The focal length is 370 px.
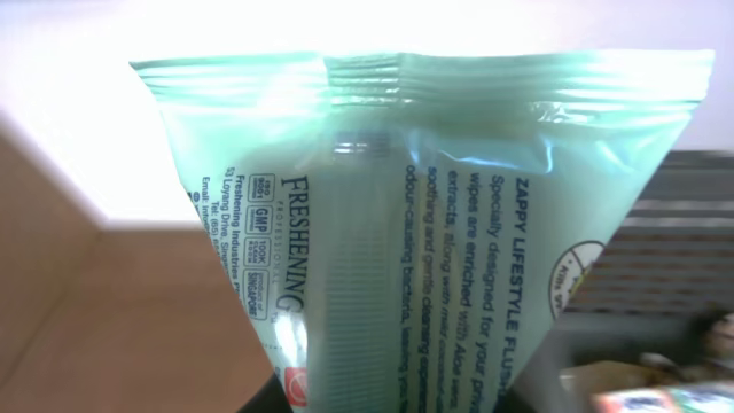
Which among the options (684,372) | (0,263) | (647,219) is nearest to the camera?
(647,219)

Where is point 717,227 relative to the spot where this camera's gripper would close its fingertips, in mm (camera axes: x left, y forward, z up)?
(-312, 234, 16)

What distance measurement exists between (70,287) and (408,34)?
2.059 ft

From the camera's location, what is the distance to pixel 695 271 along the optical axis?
372mm

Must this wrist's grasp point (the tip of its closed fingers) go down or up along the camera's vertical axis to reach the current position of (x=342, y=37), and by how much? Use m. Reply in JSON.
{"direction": "up", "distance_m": 0.207}

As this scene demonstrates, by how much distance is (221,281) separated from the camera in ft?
1.87

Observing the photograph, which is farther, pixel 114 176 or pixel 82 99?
pixel 114 176

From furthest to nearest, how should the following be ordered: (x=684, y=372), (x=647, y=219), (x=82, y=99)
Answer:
(x=82, y=99) > (x=684, y=372) > (x=647, y=219)

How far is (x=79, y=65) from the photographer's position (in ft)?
1.39

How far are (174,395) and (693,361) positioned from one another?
60.1cm

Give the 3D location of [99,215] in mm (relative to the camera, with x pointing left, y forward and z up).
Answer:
(468, 640, -13)

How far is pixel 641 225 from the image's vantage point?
334mm

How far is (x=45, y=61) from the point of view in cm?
42.2

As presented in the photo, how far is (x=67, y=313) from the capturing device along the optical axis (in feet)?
1.81

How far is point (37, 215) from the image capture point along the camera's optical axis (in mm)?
544

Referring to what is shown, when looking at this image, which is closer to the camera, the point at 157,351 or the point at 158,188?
the point at 157,351

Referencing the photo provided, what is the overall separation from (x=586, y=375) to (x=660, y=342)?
10.2cm

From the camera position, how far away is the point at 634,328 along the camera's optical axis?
0.43m

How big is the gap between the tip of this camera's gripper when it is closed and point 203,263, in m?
0.57

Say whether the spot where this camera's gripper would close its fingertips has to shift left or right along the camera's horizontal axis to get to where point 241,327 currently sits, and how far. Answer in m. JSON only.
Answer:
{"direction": "left", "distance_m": 0.178}

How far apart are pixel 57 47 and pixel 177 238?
319 mm

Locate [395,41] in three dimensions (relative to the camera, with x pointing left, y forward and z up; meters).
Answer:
(-0.027, 0.379, 0.169)

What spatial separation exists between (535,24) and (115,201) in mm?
656

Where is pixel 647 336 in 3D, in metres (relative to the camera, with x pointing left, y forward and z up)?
(-0.323, 0.427, -0.150)

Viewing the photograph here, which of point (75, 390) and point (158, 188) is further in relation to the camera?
point (158, 188)

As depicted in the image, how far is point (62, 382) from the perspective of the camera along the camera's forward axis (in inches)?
19.20

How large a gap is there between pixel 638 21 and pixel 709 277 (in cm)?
26.5
